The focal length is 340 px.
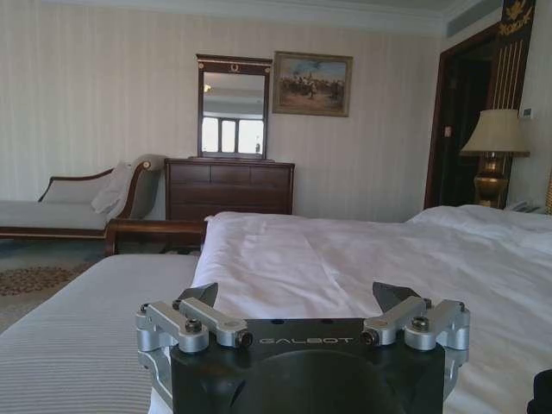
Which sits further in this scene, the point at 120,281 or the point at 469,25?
the point at 469,25

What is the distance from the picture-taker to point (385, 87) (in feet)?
11.686

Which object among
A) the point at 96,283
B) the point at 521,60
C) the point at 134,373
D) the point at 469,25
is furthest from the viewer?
the point at 469,25

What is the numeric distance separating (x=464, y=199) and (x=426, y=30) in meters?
1.821

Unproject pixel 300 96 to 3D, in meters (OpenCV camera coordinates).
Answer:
(0.230, -1.180, 3.462)

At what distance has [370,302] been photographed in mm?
653

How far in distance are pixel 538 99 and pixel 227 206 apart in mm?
2486

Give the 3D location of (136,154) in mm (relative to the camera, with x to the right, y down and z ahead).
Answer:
(-1409, -570, 3383)

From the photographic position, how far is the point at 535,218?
1465mm

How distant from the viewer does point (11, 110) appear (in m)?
3.199

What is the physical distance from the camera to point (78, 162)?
10.931ft

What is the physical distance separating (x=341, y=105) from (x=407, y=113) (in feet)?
2.430

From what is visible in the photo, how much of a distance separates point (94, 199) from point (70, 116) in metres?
0.940

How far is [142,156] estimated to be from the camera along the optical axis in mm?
2749

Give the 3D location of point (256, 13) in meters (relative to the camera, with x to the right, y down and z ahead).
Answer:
(-0.209, -1.945, 3.309)

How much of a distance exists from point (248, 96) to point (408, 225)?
2323 millimetres

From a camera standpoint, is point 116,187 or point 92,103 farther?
point 92,103

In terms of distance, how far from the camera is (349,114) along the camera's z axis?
3.558m

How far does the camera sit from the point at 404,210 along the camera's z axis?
3779 millimetres

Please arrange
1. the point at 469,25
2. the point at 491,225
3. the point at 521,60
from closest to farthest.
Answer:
the point at 491,225
the point at 521,60
the point at 469,25

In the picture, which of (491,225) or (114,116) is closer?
(491,225)

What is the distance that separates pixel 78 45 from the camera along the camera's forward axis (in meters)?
3.181

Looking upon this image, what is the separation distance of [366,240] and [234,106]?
2598 millimetres
